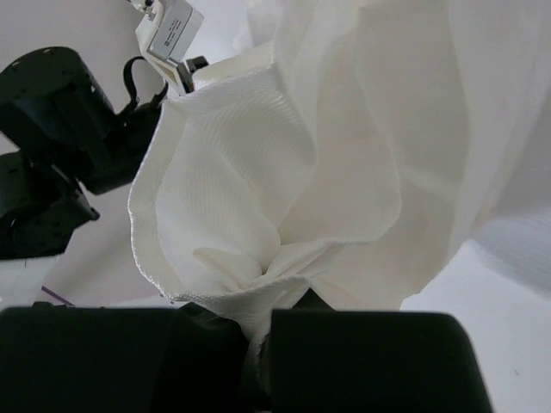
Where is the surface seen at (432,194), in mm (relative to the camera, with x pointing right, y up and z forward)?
(100, 8, 228)

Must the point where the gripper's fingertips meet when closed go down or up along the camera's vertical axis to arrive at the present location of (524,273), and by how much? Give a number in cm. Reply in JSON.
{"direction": "down", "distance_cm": 2.6}

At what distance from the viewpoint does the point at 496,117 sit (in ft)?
0.631

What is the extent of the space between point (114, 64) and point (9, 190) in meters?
0.491

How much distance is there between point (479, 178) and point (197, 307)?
0.202 m

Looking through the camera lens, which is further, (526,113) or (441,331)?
(526,113)

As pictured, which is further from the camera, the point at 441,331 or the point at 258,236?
the point at 258,236

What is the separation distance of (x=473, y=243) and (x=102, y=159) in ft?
0.956

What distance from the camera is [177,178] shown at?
0.337 feet

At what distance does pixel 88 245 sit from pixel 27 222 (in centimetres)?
56.4

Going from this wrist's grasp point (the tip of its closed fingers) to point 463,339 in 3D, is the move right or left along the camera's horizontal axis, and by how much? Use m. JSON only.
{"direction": "right", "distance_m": 0.024}

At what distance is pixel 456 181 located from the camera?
0.220m

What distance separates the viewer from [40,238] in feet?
0.886

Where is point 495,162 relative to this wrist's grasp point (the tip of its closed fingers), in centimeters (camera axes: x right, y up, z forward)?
(13.4, 4.6, 5.5)

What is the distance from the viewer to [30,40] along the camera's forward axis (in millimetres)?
559

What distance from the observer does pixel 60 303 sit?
76.0cm

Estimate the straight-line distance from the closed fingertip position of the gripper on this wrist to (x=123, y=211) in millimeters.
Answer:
729

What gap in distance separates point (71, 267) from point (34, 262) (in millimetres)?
539

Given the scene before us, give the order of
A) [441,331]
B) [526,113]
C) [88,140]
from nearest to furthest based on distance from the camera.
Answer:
[441,331] < [526,113] < [88,140]

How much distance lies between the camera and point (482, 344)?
0.277m

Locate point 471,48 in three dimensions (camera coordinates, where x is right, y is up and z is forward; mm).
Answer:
(103, 86, 184)

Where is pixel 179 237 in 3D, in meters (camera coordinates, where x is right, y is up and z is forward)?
(-0.030, -0.009, 0.098)

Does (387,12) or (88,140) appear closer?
(387,12)

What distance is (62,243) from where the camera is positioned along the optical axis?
28.5 cm

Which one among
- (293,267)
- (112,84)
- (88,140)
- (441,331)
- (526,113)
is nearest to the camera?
(441,331)

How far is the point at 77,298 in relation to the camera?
783mm

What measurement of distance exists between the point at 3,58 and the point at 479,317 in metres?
0.753
